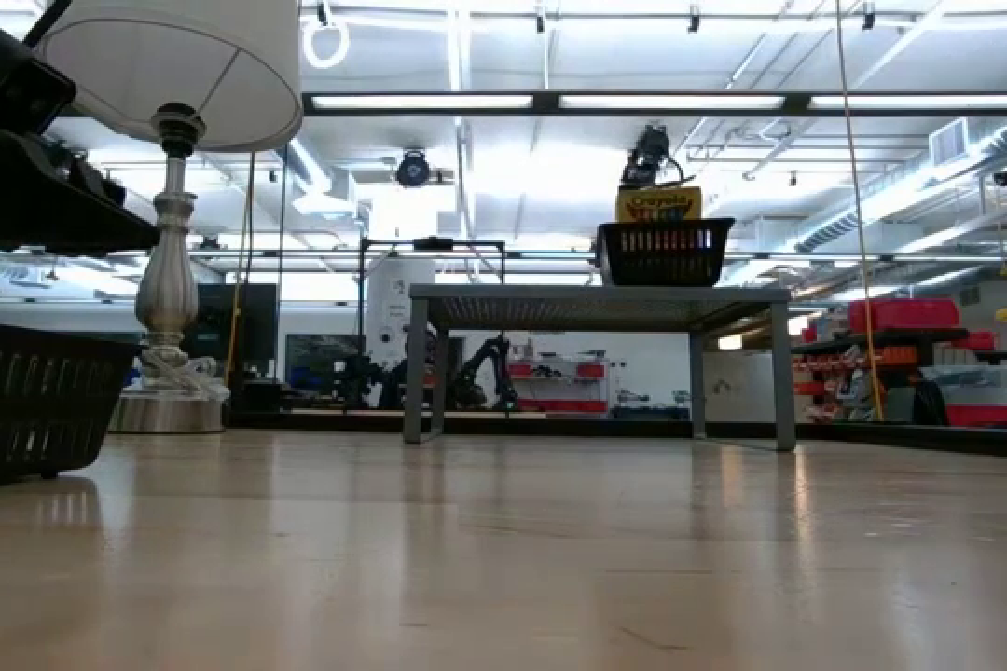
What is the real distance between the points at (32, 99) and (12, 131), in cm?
2.3
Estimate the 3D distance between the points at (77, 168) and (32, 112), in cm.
3.9
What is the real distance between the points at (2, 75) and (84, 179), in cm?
6.5
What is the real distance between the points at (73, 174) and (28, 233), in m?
0.06
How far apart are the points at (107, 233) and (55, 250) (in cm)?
6.3
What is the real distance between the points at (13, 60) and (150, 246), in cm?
11.6
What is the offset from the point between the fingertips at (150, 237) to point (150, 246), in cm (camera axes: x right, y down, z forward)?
-0.5, 0.4, 1.0
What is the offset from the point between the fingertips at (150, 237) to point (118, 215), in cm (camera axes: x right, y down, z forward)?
-0.9, -1.0, -1.7
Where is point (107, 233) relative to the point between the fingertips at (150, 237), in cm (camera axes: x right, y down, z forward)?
-1.5, 0.1, -1.8
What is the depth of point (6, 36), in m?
0.34
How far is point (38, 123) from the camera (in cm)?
37.3
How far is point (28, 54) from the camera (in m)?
0.34
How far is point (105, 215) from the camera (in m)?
0.34
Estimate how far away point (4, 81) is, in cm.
33.3
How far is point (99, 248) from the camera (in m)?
0.37
